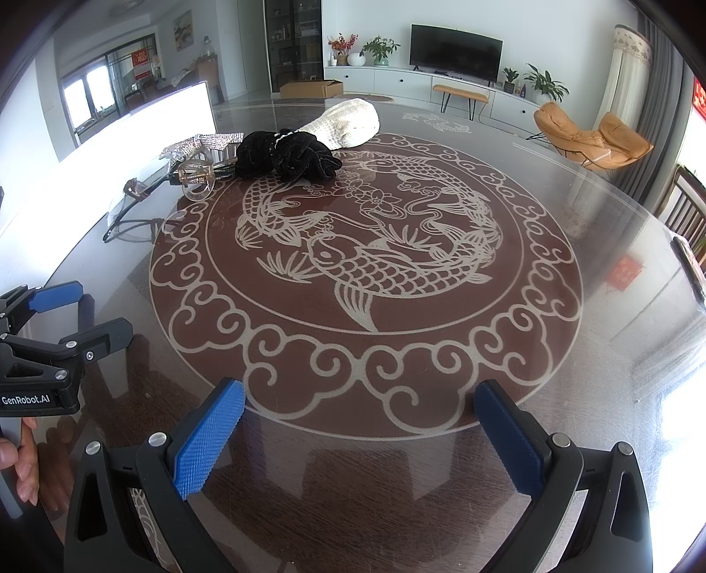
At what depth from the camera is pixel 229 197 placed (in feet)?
0.70

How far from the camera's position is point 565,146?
1142 millimetres

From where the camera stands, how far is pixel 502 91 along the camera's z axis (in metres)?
1.71

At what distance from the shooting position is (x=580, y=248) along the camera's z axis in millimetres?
179

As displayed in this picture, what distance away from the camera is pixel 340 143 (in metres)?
0.25

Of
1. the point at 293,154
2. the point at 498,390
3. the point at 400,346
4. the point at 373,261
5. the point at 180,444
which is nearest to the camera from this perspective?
the point at 180,444

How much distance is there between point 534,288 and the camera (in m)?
0.15

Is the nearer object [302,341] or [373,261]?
[302,341]

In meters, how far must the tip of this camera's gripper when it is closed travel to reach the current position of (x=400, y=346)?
0.03

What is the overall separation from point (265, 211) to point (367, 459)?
0.605ft

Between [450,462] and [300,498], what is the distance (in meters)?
0.07

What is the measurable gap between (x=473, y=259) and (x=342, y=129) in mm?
187

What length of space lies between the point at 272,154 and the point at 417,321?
18.3cm

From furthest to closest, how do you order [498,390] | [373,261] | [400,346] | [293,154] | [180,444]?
1. [293,154]
2. [373,261]
3. [400,346]
4. [498,390]
5. [180,444]

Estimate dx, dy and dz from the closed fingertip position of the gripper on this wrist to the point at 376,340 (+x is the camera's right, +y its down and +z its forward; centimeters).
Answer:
(0.8, -1.8, 0.3)

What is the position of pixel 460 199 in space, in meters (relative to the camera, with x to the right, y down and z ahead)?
(0.088, -0.087, 0.207)

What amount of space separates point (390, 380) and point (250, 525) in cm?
9.3

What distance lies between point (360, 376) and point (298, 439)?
4.0cm

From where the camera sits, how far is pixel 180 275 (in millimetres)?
160

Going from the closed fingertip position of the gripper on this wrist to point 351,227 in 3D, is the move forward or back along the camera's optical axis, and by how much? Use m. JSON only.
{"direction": "forward", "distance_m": 0.054}

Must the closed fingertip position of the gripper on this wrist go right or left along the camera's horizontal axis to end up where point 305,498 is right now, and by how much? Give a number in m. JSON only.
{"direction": "left", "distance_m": 0.022}

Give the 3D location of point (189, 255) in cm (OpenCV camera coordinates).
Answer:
(-12.3, -3.5, 17.1)

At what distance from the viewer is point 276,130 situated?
325 millimetres

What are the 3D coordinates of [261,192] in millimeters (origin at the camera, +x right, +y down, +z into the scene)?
(-84, -97, 215)

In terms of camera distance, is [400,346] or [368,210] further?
[368,210]

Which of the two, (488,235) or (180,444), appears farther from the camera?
(488,235)

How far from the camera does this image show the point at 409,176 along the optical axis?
8.97 inches
